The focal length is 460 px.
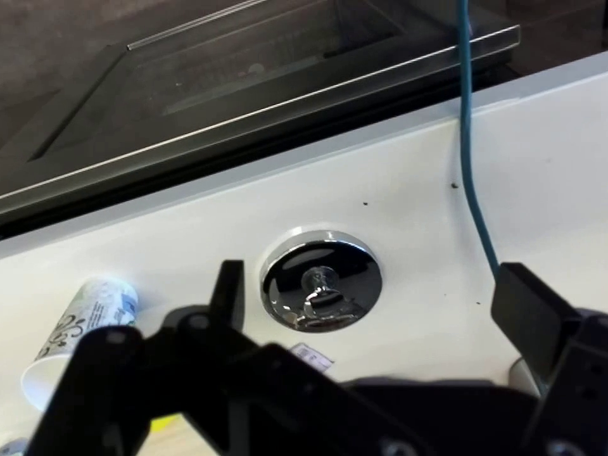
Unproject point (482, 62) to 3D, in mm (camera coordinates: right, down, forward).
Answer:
(162, -151, 434)

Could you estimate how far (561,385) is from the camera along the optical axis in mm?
90

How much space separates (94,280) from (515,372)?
51.5cm

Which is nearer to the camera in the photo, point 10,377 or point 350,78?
point 350,78

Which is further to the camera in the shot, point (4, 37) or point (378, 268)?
point (4, 37)

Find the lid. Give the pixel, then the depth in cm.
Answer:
[321,303], 48.5 cm

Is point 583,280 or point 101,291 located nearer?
point 101,291

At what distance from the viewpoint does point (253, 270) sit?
47.7 cm

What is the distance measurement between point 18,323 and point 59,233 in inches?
5.08

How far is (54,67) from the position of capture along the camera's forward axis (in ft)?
3.805

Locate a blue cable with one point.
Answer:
(465, 126)

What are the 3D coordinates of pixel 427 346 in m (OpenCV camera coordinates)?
(0.148, 0.143, 0.568)

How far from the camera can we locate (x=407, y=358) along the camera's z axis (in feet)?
1.898

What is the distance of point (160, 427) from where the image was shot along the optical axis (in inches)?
22.76

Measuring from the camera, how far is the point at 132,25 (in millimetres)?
1123

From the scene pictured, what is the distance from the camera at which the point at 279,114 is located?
1.454ft

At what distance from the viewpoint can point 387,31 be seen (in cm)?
54.5

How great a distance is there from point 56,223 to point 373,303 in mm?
344

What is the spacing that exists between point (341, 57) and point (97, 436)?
1.558 ft

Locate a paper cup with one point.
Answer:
[84, 323]
